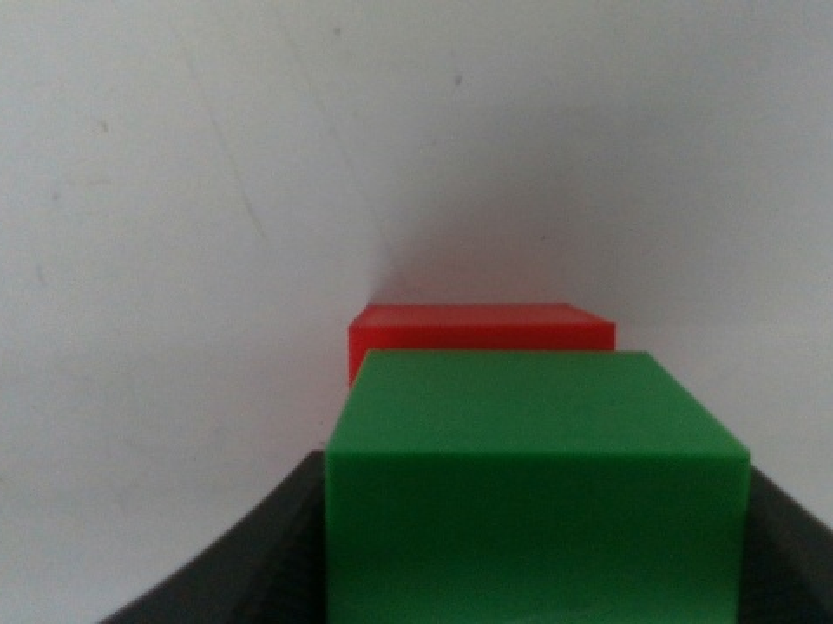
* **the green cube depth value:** 99 mm
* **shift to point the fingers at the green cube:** right 1 mm; up 17 mm
